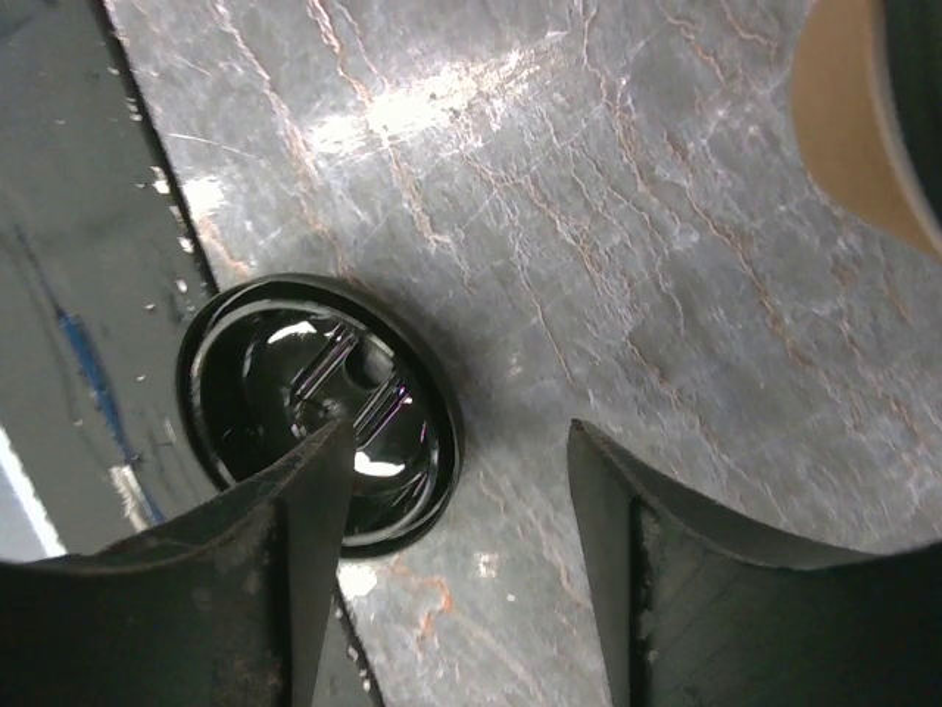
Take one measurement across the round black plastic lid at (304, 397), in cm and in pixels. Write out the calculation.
True size ≈ 8.7 cm
Edge pixels: (187, 333), (455, 481)
Size in the image = √((455 - 187)² + (481 - 333)²) = 306 px
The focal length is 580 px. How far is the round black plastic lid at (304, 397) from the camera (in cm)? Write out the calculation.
Distance from the camera = focal length × true size / size in the image = 580 × 8.7 / 306 = 16.5 cm
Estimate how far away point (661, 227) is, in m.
0.146
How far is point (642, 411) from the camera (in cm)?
16.1
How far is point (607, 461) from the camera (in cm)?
11.1
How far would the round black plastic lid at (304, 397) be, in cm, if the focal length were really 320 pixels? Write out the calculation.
Distance from the camera = focal length × true size / size in the image = 320 × 8.7 / 306 = 9.1 cm
